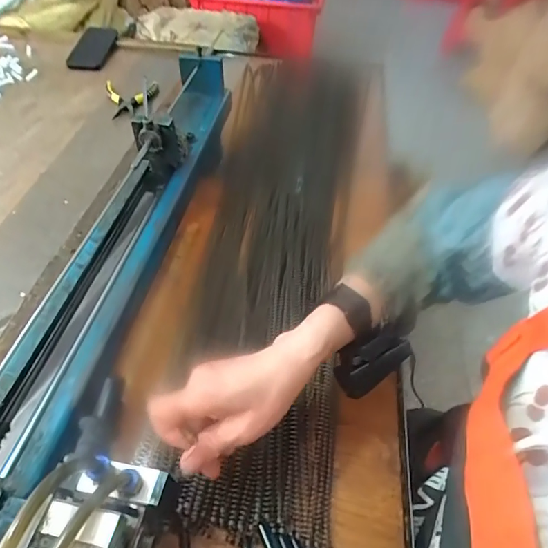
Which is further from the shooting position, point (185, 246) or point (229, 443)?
point (185, 246)

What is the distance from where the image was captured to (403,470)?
0.397 m

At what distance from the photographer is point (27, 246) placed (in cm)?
59.0

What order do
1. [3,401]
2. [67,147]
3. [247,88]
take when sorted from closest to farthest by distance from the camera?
[3,401] < [67,147] < [247,88]

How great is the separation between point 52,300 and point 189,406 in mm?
213

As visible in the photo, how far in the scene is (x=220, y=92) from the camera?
2.232 feet

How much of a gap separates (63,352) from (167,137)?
0.289 meters

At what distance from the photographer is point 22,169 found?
680mm

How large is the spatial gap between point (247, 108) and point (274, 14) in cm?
143.0

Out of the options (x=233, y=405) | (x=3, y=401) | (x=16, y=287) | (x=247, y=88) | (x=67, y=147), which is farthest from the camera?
(x=247, y=88)

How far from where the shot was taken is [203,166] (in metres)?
0.685

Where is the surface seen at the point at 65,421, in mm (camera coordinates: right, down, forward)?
(-172, 122, 341)

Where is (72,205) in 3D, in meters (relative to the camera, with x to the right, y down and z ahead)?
(-0.315, -0.107, 0.646)

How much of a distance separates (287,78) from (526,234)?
32.86 inches

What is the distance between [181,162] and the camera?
1.863 feet

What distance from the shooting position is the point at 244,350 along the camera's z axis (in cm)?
58.4

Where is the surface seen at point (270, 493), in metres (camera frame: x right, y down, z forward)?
(-0.003, 0.197, 0.370)

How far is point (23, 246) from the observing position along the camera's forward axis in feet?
1.931

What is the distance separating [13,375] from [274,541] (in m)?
0.267

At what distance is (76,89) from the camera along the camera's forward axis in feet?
2.846

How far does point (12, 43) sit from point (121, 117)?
0.475 meters

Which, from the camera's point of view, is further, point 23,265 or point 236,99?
point 236,99
